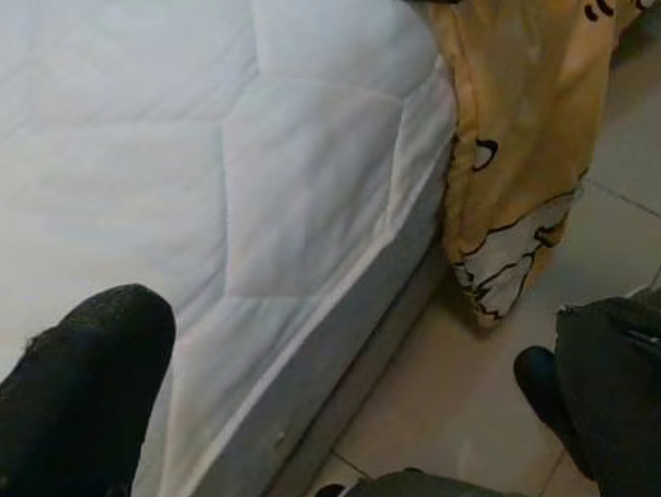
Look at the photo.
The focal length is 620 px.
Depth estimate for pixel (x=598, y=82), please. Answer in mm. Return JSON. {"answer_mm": 542}
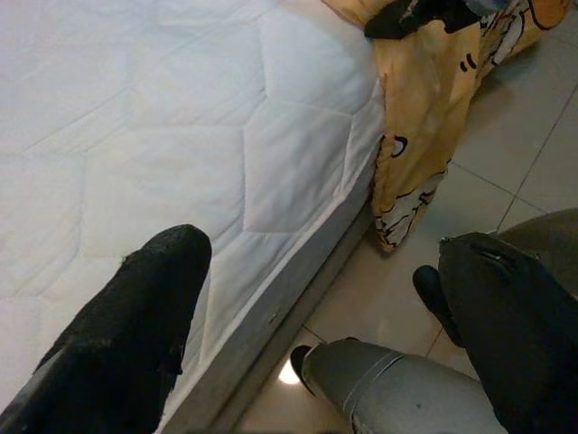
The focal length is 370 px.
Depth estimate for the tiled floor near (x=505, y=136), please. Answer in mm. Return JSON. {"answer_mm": 962}
